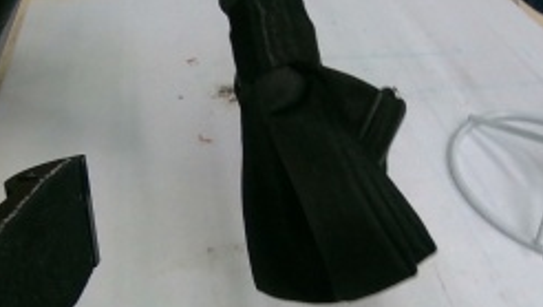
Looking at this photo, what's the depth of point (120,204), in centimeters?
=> 28.6 cm.
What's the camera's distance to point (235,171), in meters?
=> 0.313 m.
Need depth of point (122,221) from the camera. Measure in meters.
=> 0.277 m.
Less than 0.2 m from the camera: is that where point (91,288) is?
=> No.
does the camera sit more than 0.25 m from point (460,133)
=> Yes.
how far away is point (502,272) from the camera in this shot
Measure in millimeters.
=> 272 mm.
